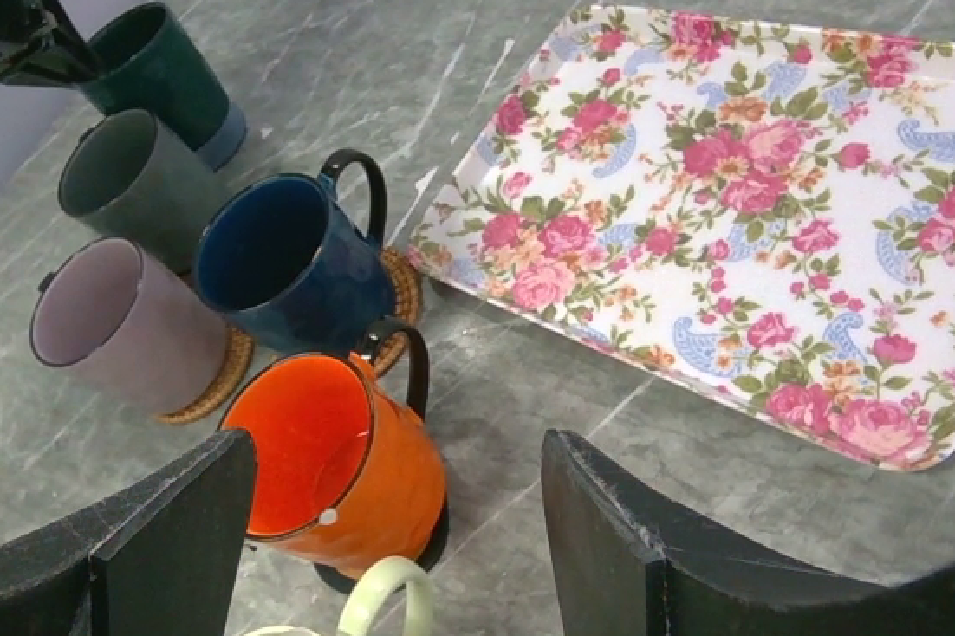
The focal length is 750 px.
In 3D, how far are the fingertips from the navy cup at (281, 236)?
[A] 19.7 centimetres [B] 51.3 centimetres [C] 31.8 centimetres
[C] 31.8 centimetres

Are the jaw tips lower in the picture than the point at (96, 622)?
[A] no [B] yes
[A] no

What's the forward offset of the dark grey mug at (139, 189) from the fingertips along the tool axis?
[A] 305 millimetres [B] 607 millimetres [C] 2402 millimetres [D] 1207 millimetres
[A] 305 millimetres

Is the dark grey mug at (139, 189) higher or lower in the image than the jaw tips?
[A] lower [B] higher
[B] higher

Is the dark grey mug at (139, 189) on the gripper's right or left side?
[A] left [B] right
[A] left

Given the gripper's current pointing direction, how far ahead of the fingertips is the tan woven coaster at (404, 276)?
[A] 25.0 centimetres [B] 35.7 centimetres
[A] 25.0 centimetres

